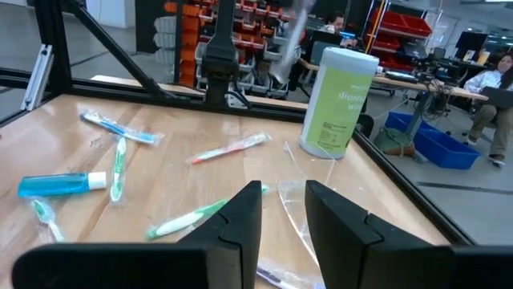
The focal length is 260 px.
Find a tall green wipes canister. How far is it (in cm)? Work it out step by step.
Location: (348, 67)
Endpoints: (311, 97), (360, 110)
Apparent span = √((360 − 311)² + (110 − 97)²) = 51 px
Physical span ≈ 9.9 cm
Depth = focal length × physical span / apparent span = 260 × 9.9 / 51 = 50.5 cm
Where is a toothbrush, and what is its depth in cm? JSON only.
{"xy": [45, 213], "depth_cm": 29.1}
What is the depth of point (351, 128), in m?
0.532
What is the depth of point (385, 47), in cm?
360.1
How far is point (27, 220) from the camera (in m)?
0.292
